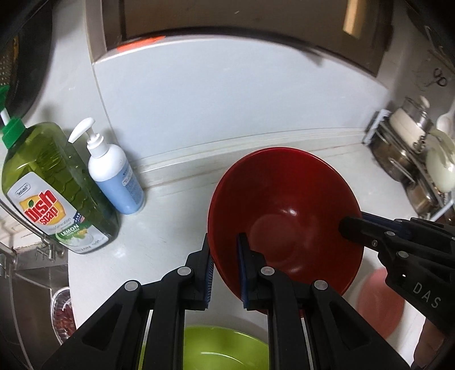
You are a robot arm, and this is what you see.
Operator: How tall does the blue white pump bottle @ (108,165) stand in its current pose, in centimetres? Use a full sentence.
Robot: The blue white pump bottle @ (108,165) rises 18.4 centimeters from the countertop.
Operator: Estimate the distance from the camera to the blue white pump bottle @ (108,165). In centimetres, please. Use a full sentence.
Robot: From where the picture was taken, the blue white pump bottle @ (108,165) is about 18.6 centimeters away.
